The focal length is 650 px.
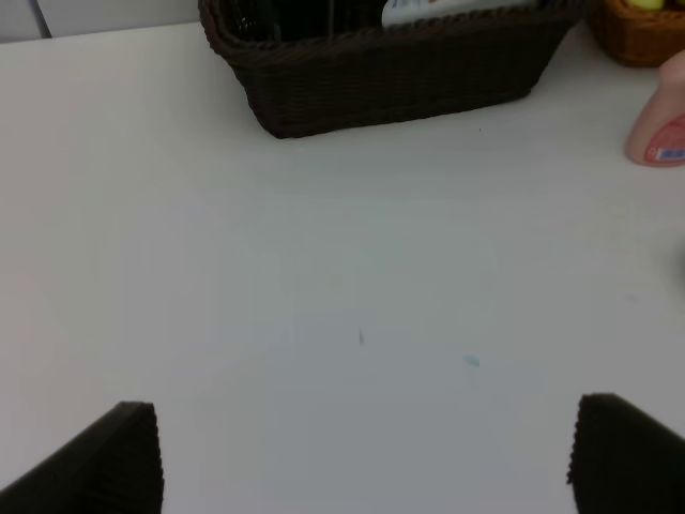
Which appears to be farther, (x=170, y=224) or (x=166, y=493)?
(x=170, y=224)

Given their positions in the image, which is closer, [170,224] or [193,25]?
[170,224]

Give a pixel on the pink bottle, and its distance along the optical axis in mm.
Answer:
[658, 129], 500 mm

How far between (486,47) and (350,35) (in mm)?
109

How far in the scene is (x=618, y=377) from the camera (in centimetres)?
42.0

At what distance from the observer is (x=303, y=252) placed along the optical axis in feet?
1.56

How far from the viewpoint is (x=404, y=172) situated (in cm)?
52.3

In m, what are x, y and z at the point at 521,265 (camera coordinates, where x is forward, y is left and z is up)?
(0.472, -0.126, -0.003)

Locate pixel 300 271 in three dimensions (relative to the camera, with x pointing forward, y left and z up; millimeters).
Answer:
(465, 35, -7)

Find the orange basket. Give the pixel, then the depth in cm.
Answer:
[642, 21], 53.7 cm

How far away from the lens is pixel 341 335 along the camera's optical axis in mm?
435

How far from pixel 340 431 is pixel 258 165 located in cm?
23.3

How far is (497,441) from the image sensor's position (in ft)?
1.29

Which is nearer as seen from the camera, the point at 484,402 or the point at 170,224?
the point at 484,402

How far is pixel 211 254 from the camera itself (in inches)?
18.64

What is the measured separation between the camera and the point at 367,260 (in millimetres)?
472

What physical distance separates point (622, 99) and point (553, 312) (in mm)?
242

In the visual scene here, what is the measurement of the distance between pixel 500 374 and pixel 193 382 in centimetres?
19.7

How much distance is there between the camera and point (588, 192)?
0.51 meters

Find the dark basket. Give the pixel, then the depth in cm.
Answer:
[385, 75], 49.9 cm
